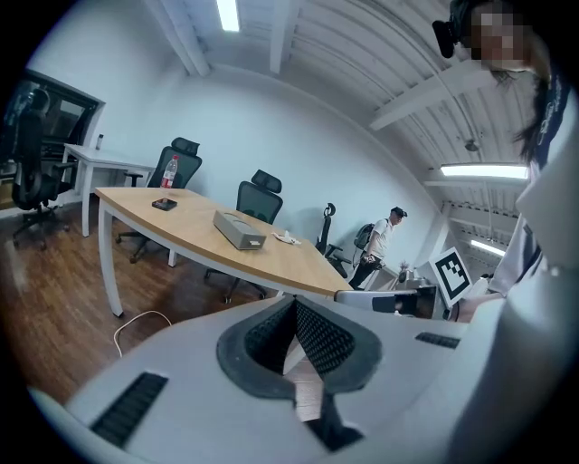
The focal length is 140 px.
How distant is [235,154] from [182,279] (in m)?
1.65

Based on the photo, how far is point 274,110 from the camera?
1586mm

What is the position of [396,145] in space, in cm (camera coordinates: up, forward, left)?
(156.4, 189.7, -193.5)

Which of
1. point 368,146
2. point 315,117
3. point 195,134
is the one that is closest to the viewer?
point 195,134

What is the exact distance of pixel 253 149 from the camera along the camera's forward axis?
5.576 feet

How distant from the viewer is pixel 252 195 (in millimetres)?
1377

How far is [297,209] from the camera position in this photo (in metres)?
2.00

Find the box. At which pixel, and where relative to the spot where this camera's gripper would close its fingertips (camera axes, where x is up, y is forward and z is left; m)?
(240, 228), offset (0.059, 0.363, 0.191)

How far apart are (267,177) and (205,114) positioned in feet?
4.74

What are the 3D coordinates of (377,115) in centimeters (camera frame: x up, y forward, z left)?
(181.2, 155.4, -136.1)

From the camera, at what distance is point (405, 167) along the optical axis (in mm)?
2044

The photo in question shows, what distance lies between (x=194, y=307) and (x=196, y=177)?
5.484 ft

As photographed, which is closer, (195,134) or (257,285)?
(257,285)

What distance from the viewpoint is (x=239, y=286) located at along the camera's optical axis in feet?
4.30

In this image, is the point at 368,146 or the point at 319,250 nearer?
the point at 319,250

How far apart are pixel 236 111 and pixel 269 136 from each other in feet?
2.07

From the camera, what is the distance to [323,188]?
1993 mm

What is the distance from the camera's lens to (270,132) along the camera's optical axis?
167.2 centimetres

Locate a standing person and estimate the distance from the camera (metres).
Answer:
(381,250), 1.670 metres
